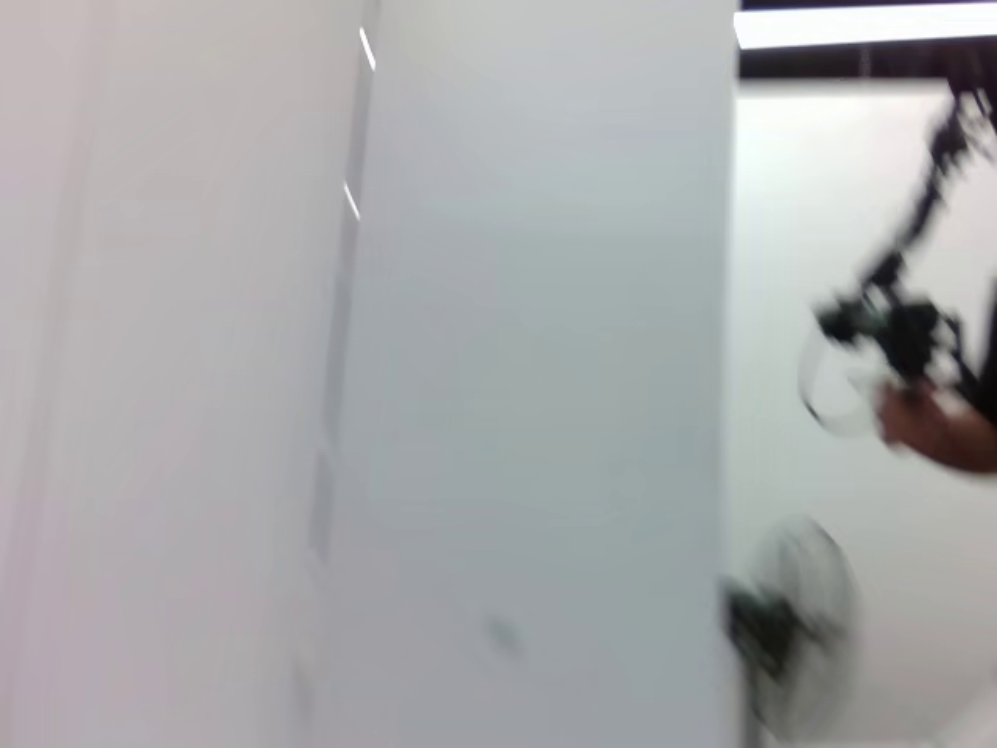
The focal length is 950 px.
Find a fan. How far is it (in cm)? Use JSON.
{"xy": [790, 619], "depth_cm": 241.6}
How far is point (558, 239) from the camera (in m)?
0.926
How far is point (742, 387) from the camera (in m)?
2.569
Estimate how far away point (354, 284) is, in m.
0.966
